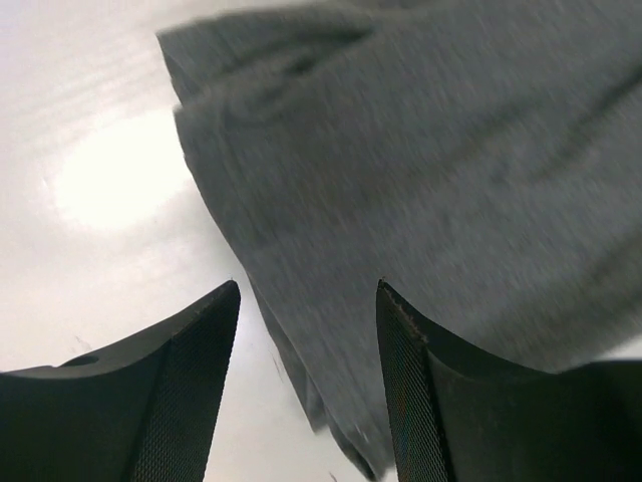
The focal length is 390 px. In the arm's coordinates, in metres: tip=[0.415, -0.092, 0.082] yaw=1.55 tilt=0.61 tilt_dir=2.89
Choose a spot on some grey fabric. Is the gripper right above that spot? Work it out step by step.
Grey fabric: pixel (442, 148)
Going straight down, the gripper lands at: (289, 240)
Offset right in the picture ≈ 0.077 m
Offset up in the picture ≈ 0.049 m
Picture right, in the arm's axes = (cos(yaw), sin(yaw)) = (cos(1.55), sin(1.55)) = (0.021, 1.000)
Picture up, in the arm's axes = (-sin(yaw), cos(yaw)) = (-1.000, 0.021)
Move = offset right * picture right + offset up * picture up = 0.077 * (0.021, 1.000) + 0.049 * (-1.000, 0.021) = (-0.047, 0.078) m
Target = tip + move = (0.415, -0.092) + (-0.047, 0.078) = (0.368, -0.014) m
Length of the move = sqrt((-0.047)^2 + 0.078^2) = 0.091 m
Lined up (within 0.02 m)? 0.091 >= 0.02, so no
